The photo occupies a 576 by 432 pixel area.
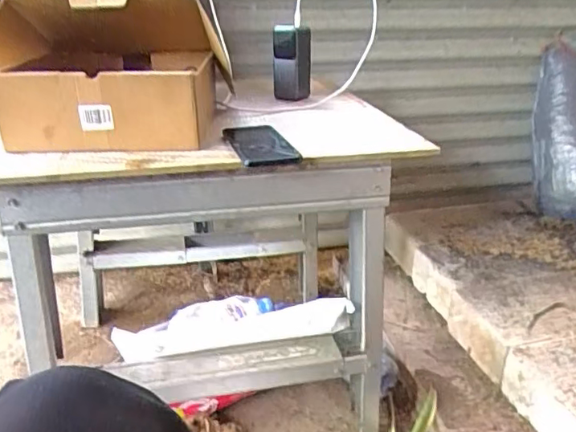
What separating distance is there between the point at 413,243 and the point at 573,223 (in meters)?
0.476

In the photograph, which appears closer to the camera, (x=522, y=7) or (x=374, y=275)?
(x=374, y=275)

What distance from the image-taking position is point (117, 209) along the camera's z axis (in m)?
0.688

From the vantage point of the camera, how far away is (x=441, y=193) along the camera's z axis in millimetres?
1585

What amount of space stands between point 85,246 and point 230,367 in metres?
0.477

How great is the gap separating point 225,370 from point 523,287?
2.209 feet

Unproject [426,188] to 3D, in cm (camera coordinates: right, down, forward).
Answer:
(40.4, -8.0, 157.7)

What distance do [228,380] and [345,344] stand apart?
0.219 metres

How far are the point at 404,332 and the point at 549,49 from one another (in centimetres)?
98.0

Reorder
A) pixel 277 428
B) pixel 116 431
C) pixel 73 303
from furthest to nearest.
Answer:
1. pixel 73 303
2. pixel 277 428
3. pixel 116 431

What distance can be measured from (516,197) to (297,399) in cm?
93.8

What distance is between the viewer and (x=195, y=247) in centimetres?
124.6

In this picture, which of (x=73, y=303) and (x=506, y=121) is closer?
(x=73, y=303)

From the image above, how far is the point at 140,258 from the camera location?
1.211m

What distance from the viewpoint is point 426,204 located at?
62.91 inches

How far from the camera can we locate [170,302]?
1366 mm

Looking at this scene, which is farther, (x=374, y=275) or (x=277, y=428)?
(x=277, y=428)

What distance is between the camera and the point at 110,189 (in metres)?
0.672

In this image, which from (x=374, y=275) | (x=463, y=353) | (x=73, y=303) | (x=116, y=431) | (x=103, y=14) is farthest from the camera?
(x=73, y=303)

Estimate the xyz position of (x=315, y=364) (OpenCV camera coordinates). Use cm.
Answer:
(4.4, 23.7, 87.1)

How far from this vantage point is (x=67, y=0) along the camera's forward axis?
0.675m

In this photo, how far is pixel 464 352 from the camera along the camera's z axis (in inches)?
43.08

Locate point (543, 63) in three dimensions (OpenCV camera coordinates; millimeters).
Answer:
(739, -442, 1566)
